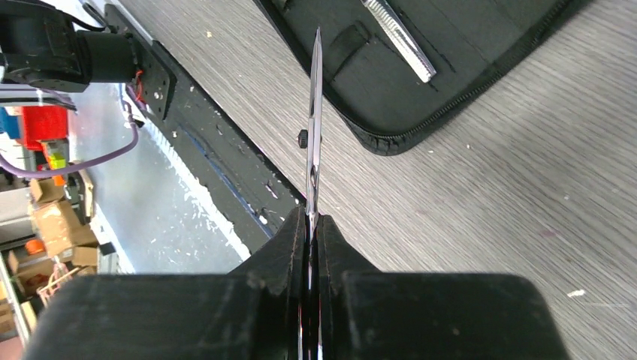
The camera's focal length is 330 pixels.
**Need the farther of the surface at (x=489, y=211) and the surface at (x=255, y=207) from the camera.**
The surface at (x=255, y=207).

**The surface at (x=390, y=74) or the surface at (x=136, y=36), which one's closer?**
The surface at (x=390, y=74).

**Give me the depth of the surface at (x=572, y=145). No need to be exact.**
0.16 m.

